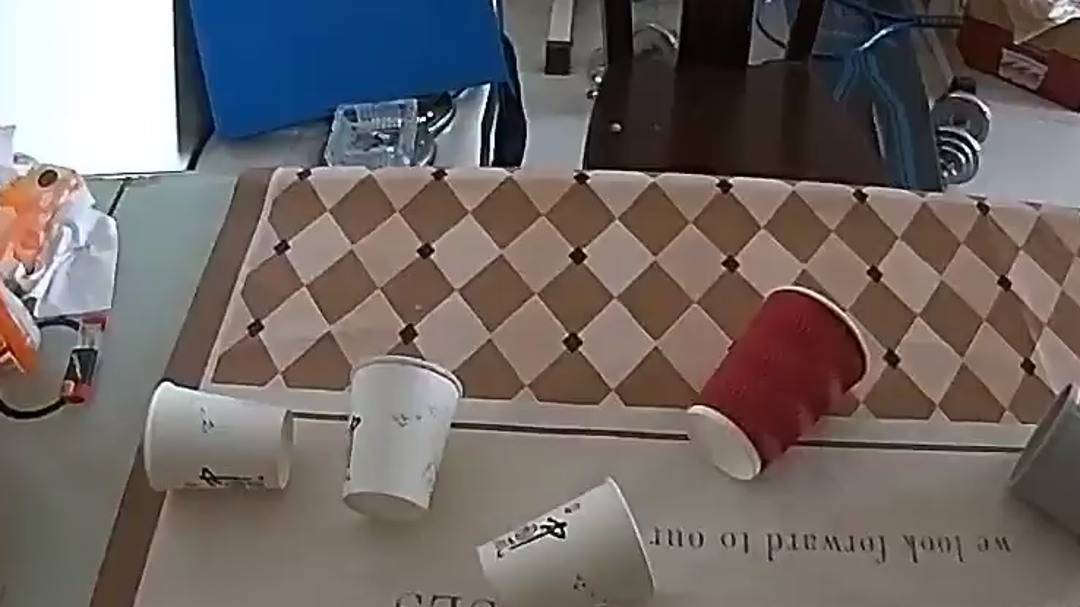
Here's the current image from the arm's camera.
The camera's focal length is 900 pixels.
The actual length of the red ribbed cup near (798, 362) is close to 0.128 m.
